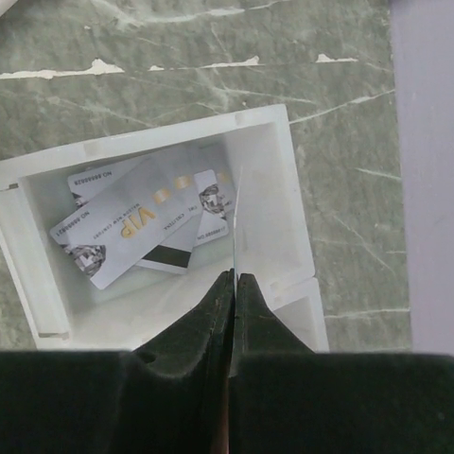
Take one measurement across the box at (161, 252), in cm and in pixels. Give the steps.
Physical span ≈ 18.4 cm
Opposite edges: (13, 279), (306, 226)
Span in pixels = sqrt((306 - 13)^2 + (279 - 226)^2) = 298 px
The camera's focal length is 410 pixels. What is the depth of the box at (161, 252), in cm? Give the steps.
Distance = focal length * physical span / span in pixels = 410 * 18.4 / 298 = 25.3 cm
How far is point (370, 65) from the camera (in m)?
0.400
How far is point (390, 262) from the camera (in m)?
0.444
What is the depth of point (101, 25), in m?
0.276
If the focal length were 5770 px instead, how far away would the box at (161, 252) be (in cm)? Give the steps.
Distance = focal length * physical span / span in pixels = 5770 * 18.4 / 298 = 356.3 cm
